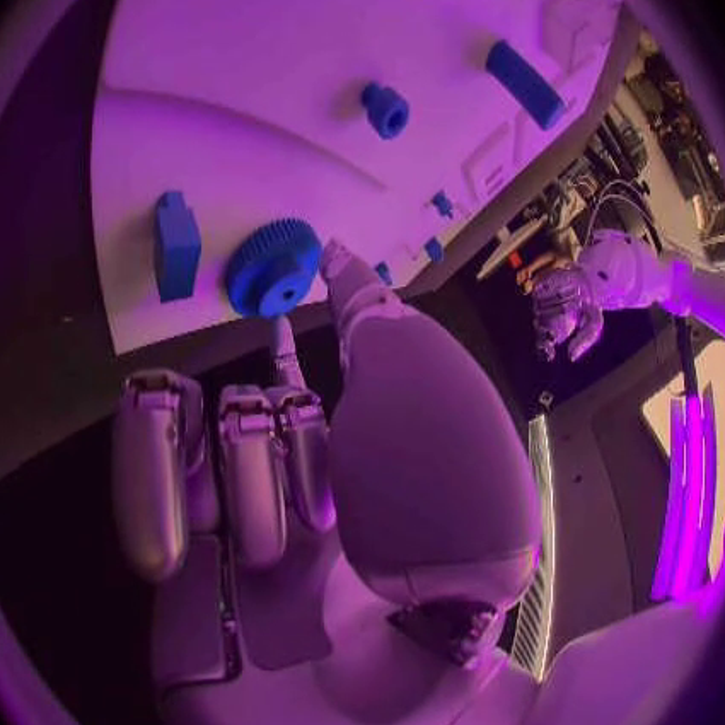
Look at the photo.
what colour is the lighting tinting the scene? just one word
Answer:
purple
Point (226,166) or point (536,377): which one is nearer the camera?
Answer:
That would be point (226,166).
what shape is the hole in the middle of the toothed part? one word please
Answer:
round
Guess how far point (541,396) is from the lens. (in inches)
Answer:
It's roughly 91.9 inches from the lens.
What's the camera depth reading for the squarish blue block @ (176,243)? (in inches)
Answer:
1.9 inches.
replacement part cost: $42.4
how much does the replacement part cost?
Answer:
the replacement part costs $42.4.
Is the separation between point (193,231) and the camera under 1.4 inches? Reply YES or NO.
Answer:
NO
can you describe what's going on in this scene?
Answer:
a robot hand is reaching toward a blue gear on a pale surface, with several other blue parts lying around it. another robotic hand is visible off to the right, with a cluttered area behind it. everything is washed in purple light.
